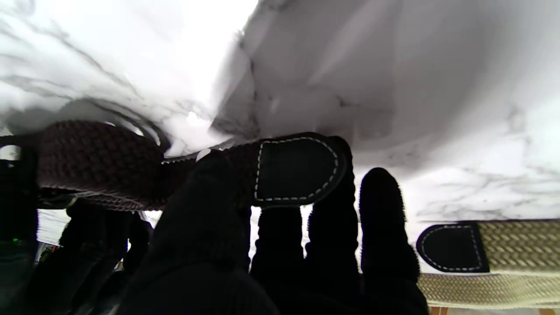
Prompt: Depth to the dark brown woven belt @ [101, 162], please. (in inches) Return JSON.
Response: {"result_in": 4.6}

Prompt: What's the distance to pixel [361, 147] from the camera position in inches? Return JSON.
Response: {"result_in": 4.5}

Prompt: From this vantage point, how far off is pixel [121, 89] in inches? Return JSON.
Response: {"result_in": 4.2}

